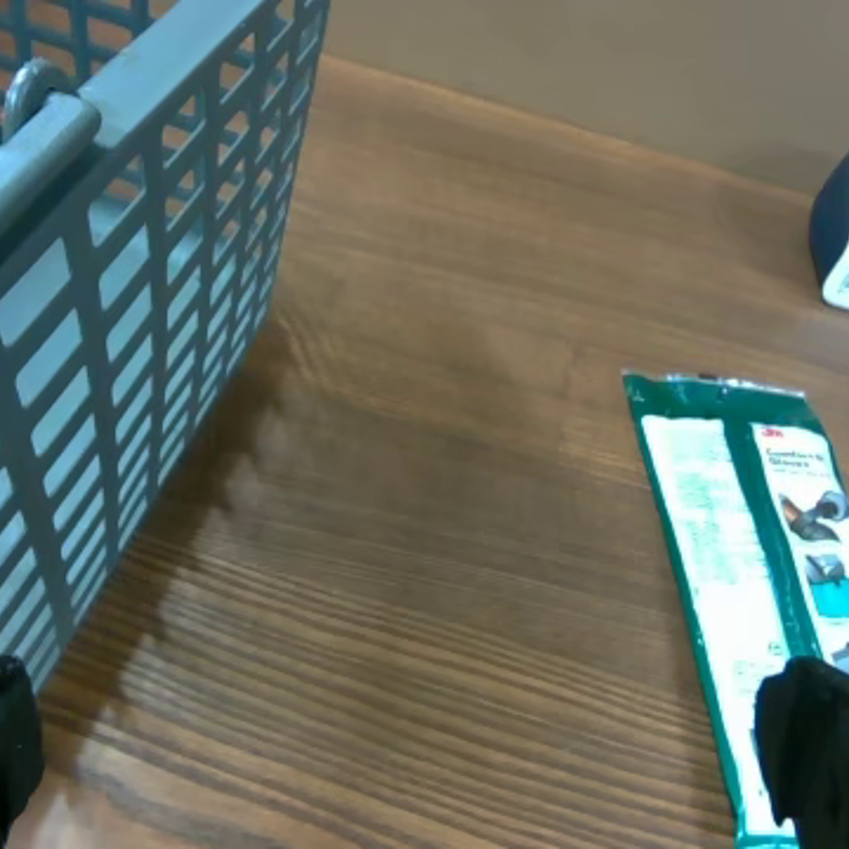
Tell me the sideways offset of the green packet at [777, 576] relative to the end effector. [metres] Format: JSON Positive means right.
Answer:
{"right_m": 0.21}
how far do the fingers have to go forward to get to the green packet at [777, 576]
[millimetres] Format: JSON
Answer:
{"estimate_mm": 280}
